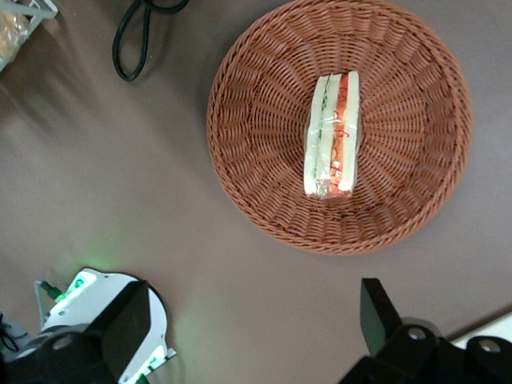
### If you wanted to hide one of these under the other, which would go on top, the sandwich or the basket at (410, 122)?
The basket.

### Set down on a tray, which would leave more free space on it, the basket at (410, 122) or the sandwich?
The sandwich.

### Turning the camera which way, left or right, would fail to move the basket at (410, 122) toward the centre of the frame?
Left.

### The basket at (410, 122) lands on which side, left or right, if the image is flipped top-to-bottom?
Right.

